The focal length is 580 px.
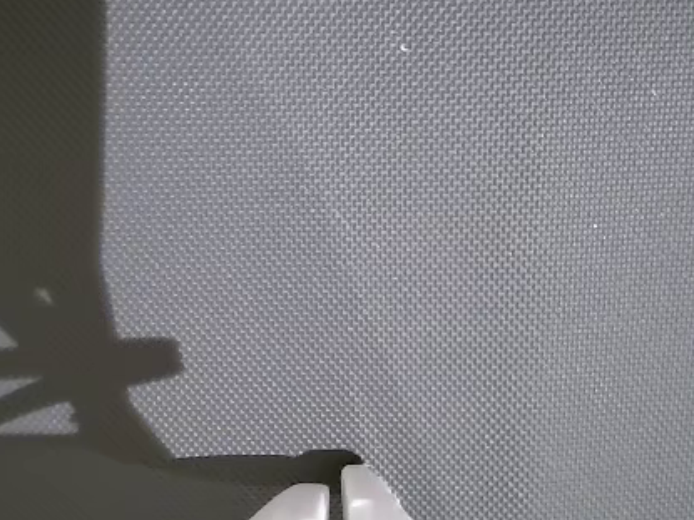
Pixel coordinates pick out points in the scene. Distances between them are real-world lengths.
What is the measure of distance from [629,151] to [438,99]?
31 millimetres

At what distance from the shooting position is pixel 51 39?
0.08 meters

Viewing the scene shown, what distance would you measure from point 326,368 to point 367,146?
36 millimetres

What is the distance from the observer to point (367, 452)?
0.319ft

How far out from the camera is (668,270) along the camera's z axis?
0.10m

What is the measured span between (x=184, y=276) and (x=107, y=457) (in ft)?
0.11

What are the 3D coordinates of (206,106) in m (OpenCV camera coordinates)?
(-0.021, -0.023, 0.087)

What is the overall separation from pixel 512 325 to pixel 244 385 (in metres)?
0.04

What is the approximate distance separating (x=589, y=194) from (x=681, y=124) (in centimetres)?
1.7

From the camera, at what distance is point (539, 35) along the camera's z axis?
0.307ft

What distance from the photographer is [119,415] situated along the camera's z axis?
0.296ft

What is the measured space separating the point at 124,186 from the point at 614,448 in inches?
3.58

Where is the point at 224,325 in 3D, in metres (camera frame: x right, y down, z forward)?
(-0.020, 0.010, 0.091)

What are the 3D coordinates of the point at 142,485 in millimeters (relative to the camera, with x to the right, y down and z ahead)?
(-34, 38, 92)

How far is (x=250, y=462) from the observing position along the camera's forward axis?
0.310ft

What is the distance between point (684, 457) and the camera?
4.14 inches

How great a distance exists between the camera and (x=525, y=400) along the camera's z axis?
0.10m

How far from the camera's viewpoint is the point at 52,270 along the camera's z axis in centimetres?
8.6
